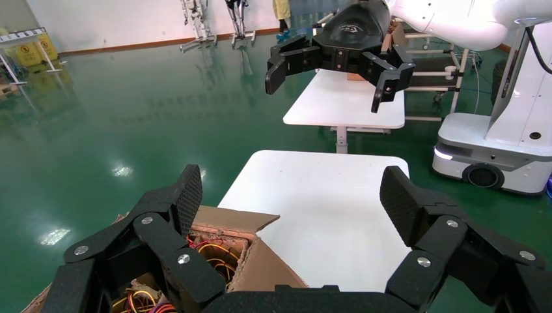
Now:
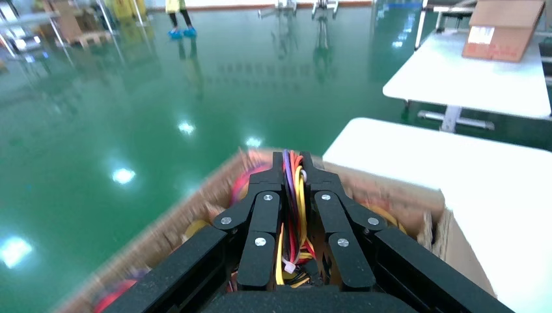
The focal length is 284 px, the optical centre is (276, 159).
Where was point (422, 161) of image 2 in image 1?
[308, 182]
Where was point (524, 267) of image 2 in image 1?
[368, 256]
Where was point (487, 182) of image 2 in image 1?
[353, 191]
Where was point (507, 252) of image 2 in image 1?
[359, 246]
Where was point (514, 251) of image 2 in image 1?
[364, 244]
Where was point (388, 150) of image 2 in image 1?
[282, 176]
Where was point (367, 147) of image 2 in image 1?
[265, 176]
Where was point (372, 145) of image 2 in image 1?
[269, 174]
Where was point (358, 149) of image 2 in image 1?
[257, 179]
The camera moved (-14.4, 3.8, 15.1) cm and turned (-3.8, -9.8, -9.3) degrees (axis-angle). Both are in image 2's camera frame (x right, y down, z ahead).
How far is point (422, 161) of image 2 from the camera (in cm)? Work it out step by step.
Same point in image 1: (308, 182)
Lens distortion: small
With the camera's turn undone = (308, 182) rotated by (3.8, 9.8, 9.3) degrees = (355, 173)
Disparity in x = 355 - 422 = -67 px
Pixels from centre = 355 - 276 = 79 px
Depth = (focal length · move right - pixels from centre · move ahead) / disparity = (284 · (-14.4) - 79 · 15.1) / (-67) = (-4089.6 - 1192.9) / (-67) = -5282.5 / (-67) = 78.8 cm
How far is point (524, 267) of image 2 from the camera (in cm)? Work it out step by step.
Same point in image 1: (368, 256)
Lens distortion: small
With the camera's turn undone = (368, 256) rotated by (3.8, 9.8, 9.3) degrees = (406, 259)
Disparity in x = 406 - 524 = -118 px
Pixels from centre = 406 - 276 = 130 px
Depth = (focal length · move right - pixels from centre · move ahead) / disparity = (284 · (-14.4) - 130 · 15.1) / (-118) = (-4089.6 - 1963) / (-118) = -6052.6 / (-118) = 51.3 cm
